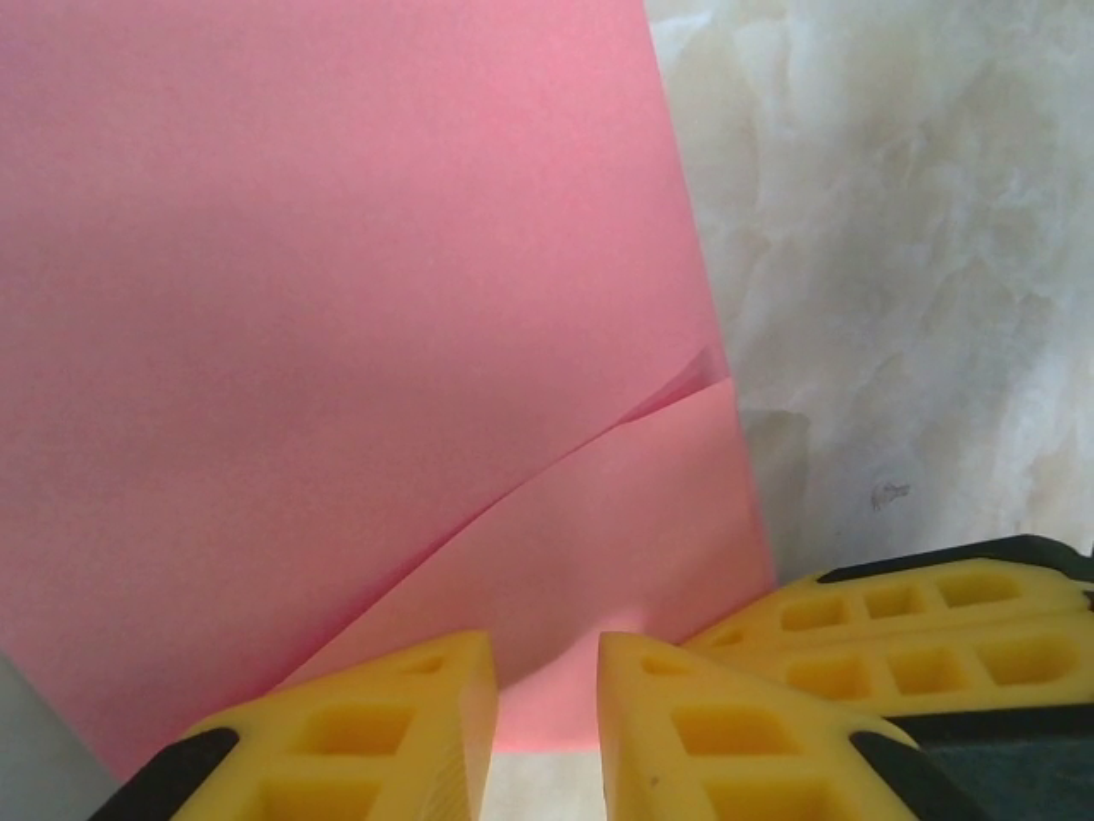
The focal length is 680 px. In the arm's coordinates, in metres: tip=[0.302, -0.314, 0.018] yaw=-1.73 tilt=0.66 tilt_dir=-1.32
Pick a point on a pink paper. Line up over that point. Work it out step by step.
Pink paper: pixel (636, 534)
Where the gripper would land: (526, 650)
Offset right in the image ≈ 0.020 m
Offset up in the image ≈ 0.013 m
Image right, in the arm's axes = (cos(yaw), sin(yaw)) = (cos(-1.73), sin(-1.73)) = (-0.159, -0.987)
Image up, in the arm's axes = (-sin(yaw), cos(yaw)) = (0.987, -0.159)
Move = offset right × image right + offset up × image up = 0.020 × (-0.159, -0.987) + 0.013 × (0.987, -0.159) = (0.010, -0.022) m
New position = tip + move = (0.302, -0.314) + (0.010, -0.022) = (0.312, -0.336) m
Length of the move = √(0.010² + (-0.022)²) = 0.024 m
Lined up to begin with (within 0.02 m)? 0.024 ≥ 0.02, so no
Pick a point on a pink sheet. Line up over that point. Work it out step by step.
Pink sheet: pixel (347, 257)
Where the gripper would land: (526, 650)
Offset right in the image ≈ -0.023 m
Offset up in the image ≈ 0.054 m
Image right, in the arm's axes = (cos(yaw), sin(yaw)) = (cos(-1.73), sin(-1.73)) = (-0.159, -0.987)
Image up, in the arm's axes = (-sin(yaw), cos(yaw)) = (0.987, -0.159)
Move = offset right × image right + offset up × image up = -0.023 × (-0.159, -0.987) + 0.054 × (0.987, -0.159) = (0.057, 0.014) m
New position = tip + move = (0.302, -0.314) + (0.057, 0.014) = (0.359, -0.300) m
Length of the move = √(0.057² + 0.014²) = 0.059 m
Lined up to begin with (within 0.02 m)? 0.059 ≥ 0.02, so no
